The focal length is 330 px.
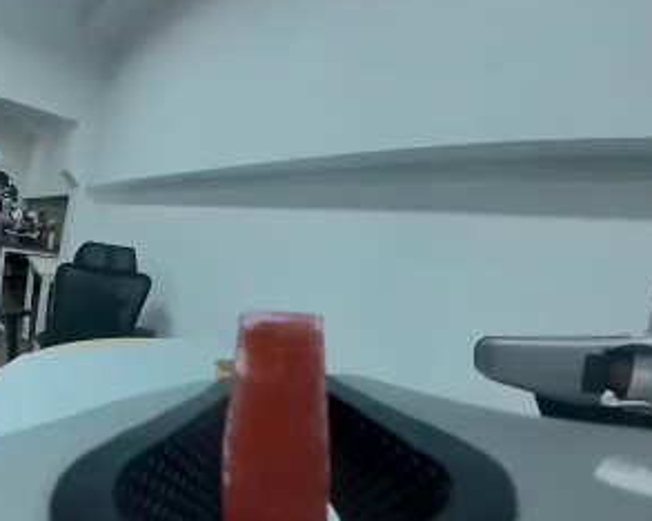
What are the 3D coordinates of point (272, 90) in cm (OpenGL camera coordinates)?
(-20.0, 69.3, -124.7)

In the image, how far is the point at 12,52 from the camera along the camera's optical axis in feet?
5.80

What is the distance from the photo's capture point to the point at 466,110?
0.85 meters

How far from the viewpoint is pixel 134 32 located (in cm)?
230.9

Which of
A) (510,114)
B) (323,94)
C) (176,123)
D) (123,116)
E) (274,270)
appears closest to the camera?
(510,114)

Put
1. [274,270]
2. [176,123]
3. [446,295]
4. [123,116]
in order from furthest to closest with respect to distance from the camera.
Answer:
[123,116], [176,123], [274,270], [446,295]

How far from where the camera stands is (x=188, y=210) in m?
1.75

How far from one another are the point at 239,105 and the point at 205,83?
1.250 ft

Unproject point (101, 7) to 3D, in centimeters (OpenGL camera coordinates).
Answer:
(-185.8, 217.1, -197.8)

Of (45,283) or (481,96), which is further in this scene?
(45,283)

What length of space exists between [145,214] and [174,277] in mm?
618

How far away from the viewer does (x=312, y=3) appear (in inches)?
45.99

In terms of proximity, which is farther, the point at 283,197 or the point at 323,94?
the point at 283,197

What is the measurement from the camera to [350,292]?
117.4 cm

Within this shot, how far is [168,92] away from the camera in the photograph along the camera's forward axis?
5.747 ft

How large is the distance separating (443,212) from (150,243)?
1.75 meters

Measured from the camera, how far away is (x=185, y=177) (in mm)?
1629

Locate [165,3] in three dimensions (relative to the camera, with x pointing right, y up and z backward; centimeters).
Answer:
(-121.6, 206.8, -202.1)

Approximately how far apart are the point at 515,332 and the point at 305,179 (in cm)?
90.0

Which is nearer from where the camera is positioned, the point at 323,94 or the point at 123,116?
the point at 323,94

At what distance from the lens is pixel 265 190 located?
1.43 metres

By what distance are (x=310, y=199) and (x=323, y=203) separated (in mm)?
69

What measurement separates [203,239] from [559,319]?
1.51 m
